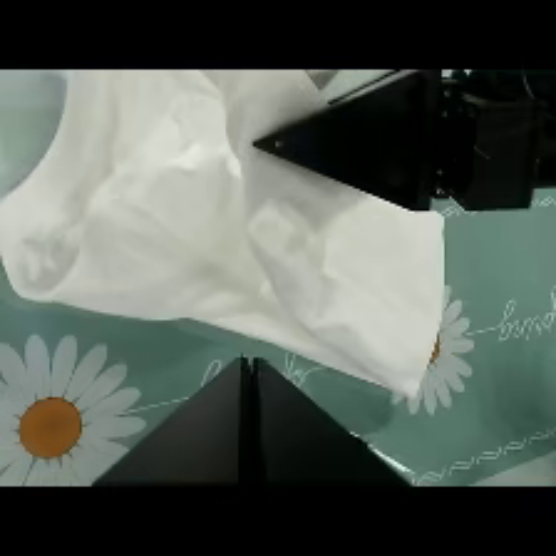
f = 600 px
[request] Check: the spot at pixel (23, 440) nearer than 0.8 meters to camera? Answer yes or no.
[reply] yes
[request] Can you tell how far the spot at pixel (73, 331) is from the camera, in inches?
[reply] approx. 15.2 inches
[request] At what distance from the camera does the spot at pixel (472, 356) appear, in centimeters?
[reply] approx. 54.7 centimeters
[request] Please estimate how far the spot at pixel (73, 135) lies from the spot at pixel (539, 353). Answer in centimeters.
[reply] approx. 47.7 centimeters
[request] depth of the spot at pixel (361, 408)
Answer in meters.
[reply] approx. 0.483 meters
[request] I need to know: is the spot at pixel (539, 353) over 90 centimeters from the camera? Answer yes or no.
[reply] no
